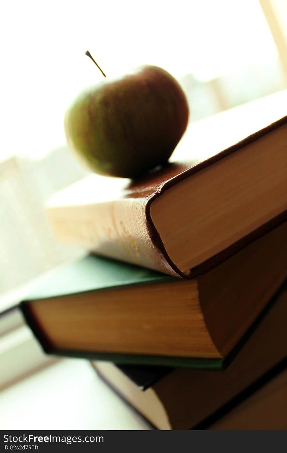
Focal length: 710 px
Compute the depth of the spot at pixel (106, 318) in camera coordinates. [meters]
0.457 metres

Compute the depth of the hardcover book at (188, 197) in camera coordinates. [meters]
0.366 metres

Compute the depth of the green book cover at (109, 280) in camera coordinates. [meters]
0.441 metres

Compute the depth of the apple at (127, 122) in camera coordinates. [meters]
0.407 metres

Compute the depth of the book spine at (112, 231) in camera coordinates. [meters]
0.420 metres

